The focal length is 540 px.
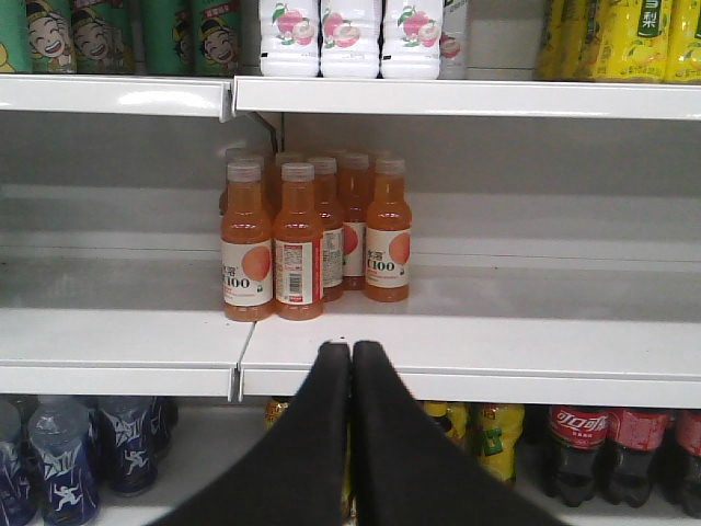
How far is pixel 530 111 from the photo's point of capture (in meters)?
0.487

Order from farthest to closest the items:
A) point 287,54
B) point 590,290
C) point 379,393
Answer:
point 590,290 > point 287,54 > point 379,393

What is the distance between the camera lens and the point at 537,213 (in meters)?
0.888

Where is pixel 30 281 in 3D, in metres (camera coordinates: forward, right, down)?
(0.800, -0.465, 0.050)

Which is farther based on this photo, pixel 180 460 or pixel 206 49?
pixel 180 460

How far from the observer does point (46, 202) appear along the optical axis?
884 millimetres

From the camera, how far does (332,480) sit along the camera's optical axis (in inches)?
2.65

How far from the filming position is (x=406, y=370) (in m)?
0.588

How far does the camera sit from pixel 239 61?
2.519 ft

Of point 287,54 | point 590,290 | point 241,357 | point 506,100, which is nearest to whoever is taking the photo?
point 506,100

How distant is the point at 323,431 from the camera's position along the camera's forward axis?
80 mm

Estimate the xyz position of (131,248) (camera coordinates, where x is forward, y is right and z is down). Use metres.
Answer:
(0.899, -0.357, 0.003)

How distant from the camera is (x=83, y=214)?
0.888m

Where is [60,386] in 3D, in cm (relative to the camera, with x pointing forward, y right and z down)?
(58.2, -30.6, 14.9)

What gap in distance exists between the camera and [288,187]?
2.165ft

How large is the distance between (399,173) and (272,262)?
0.673ft

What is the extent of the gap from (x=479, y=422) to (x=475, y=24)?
57.3 centimetres

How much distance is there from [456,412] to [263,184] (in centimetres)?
39.4

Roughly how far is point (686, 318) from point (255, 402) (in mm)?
707

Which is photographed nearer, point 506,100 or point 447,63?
point 506,100

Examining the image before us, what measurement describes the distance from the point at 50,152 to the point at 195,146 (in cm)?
22.7

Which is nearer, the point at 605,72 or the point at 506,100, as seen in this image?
the point at 506,100

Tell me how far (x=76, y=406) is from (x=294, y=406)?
0.728m
